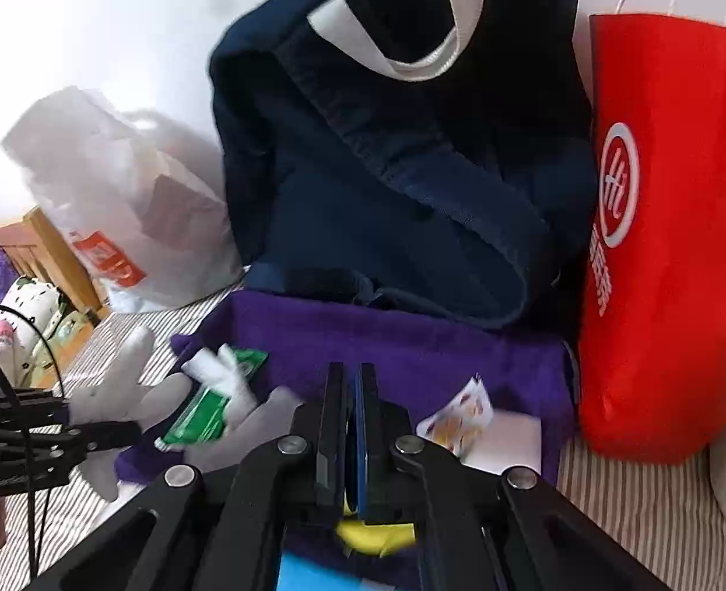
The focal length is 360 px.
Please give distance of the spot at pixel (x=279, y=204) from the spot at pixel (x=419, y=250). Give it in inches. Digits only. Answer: 6.5
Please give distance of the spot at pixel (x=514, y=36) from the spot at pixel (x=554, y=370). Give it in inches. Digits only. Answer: 9.7
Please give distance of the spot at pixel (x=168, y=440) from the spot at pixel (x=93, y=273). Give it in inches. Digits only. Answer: 10.9
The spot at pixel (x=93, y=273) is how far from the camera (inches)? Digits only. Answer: 15.2
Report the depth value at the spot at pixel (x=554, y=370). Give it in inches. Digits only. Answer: 9.4
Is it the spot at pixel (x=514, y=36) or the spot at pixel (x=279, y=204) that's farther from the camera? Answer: spot at pixel (x=279, y=204)
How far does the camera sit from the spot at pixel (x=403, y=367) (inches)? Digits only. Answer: 11.9
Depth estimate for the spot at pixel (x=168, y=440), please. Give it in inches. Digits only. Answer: 10.6
